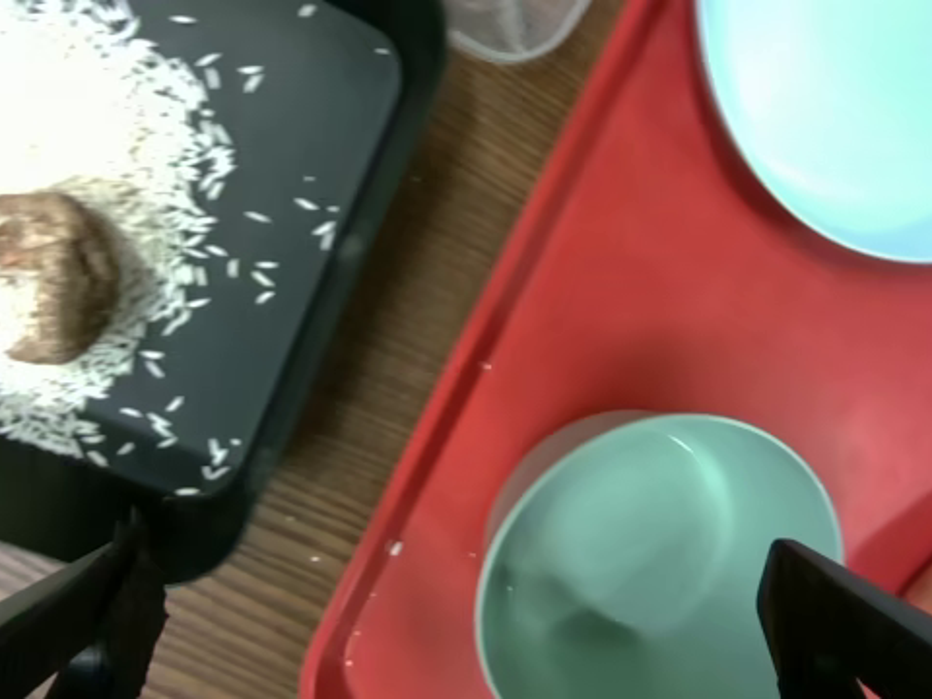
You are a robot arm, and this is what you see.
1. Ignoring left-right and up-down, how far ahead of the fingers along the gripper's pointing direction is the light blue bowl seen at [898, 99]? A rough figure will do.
17 centimetres.
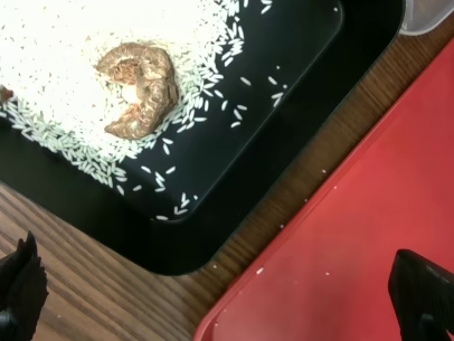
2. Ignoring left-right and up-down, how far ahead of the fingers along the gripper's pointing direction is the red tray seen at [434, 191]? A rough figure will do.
13 centimetres.
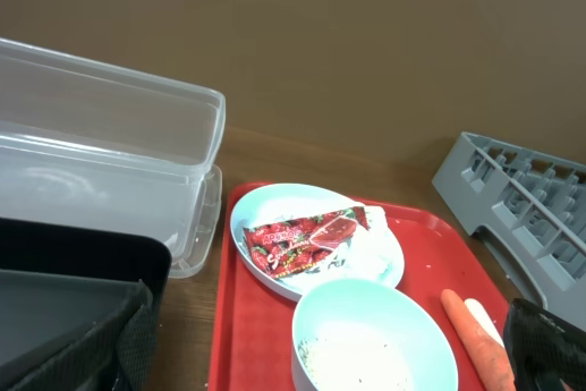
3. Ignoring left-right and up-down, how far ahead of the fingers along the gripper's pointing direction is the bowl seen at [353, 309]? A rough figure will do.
16 centimetres.
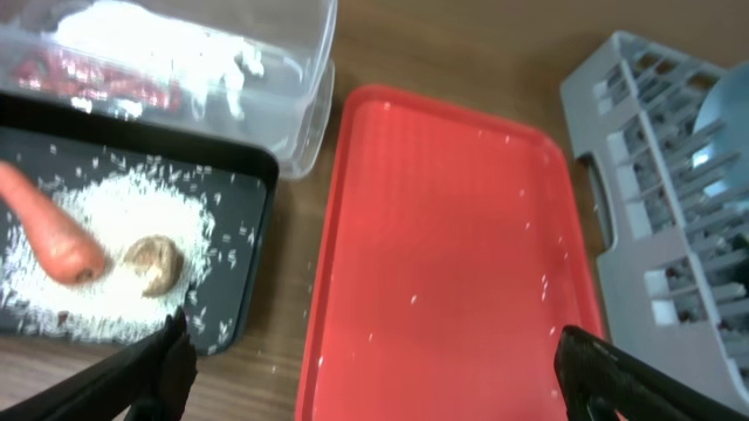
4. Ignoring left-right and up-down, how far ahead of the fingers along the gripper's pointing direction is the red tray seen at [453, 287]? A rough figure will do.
24 centimetres.
